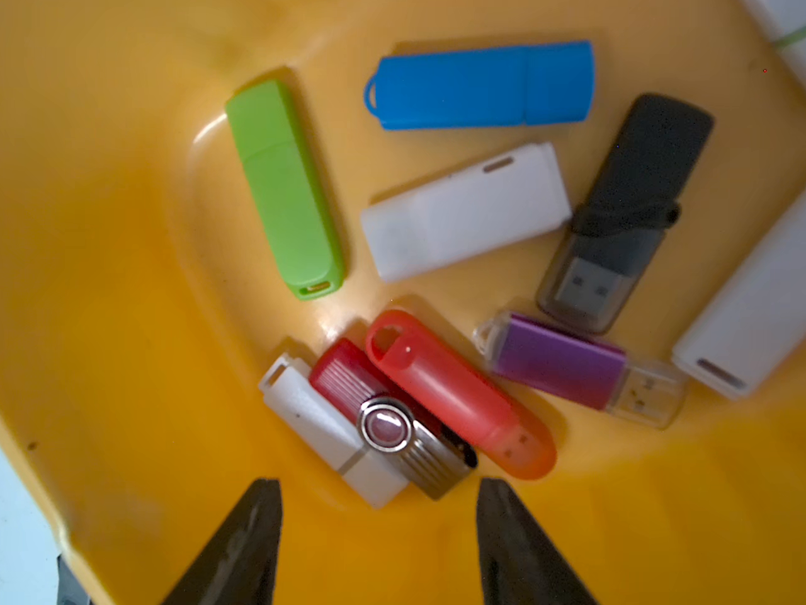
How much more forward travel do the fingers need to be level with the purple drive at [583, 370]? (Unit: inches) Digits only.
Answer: 1.2
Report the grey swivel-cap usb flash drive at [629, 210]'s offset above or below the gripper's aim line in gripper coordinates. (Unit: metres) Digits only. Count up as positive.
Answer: +0.052
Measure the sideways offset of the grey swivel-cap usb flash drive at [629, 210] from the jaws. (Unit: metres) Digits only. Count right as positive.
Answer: +0.065
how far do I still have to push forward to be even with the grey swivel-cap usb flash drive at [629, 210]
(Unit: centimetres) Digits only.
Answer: 3.8
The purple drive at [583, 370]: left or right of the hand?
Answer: right
